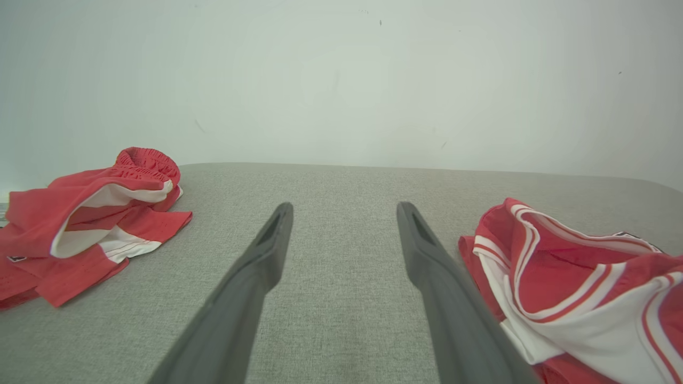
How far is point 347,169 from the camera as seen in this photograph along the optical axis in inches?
17.33

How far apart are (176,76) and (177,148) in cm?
16.3

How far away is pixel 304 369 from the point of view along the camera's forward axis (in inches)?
6.79

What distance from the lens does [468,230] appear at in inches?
11.48

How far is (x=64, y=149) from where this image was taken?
594 millimetres

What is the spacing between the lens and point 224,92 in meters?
0.55

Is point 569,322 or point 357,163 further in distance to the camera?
point 357,163

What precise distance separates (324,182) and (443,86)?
0.37 m

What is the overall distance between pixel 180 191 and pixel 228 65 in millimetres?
321

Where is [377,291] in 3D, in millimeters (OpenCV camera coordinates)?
(31, 76, 221)

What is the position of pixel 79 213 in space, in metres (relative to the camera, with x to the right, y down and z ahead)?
(-0.222, 0.009, 0.207)

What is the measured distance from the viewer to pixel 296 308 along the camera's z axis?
0.21 metres

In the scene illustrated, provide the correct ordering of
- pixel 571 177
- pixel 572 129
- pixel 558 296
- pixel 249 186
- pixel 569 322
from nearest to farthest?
pixel 569 322 < pixel 558 296 < pixel 249 186 < pixel 571 177 < pixel 572 129

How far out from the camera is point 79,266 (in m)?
0.21

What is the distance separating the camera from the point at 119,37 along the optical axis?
0.49 meters

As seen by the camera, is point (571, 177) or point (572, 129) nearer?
point (571, 177)

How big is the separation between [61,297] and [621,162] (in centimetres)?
109.0

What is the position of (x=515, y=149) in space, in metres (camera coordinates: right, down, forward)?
(0.432, -0.134, 0.624)

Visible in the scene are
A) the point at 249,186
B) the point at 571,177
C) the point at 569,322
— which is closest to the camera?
the point at 569,322

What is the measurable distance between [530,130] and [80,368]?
824mm

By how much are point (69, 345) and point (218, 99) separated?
0.51 meters

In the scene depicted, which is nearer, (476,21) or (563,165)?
(476,21)

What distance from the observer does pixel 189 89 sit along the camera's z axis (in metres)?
0.54
